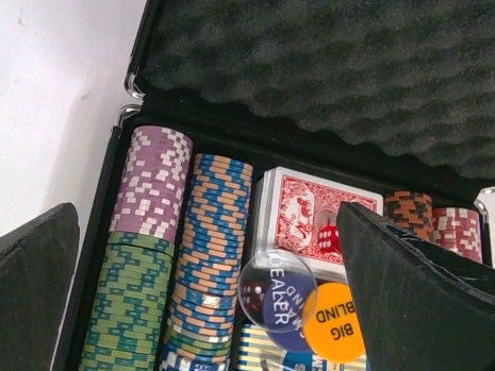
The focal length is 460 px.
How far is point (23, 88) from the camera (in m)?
0.309
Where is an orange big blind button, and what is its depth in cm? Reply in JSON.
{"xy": [331, 327], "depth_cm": 28.7}
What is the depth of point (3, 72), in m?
0.309
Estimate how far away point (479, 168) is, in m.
0.347
